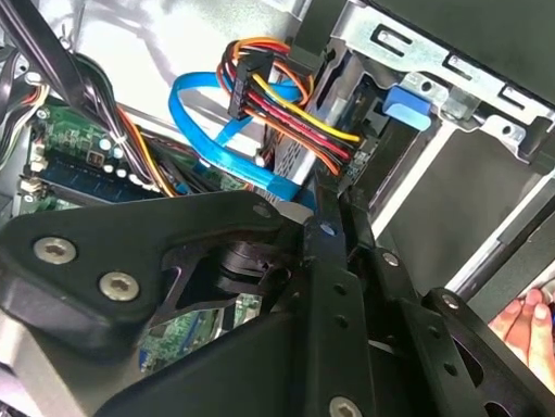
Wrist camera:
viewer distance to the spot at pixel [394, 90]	5.8 inches
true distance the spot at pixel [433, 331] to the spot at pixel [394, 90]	3.4 inches
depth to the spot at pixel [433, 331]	3.7 inches
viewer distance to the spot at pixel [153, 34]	11.3 inches
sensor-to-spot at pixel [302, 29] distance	4.9 inches
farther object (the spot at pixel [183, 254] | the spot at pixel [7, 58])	the spot at pixel [7, 58]
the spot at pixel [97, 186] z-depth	12.1 inches
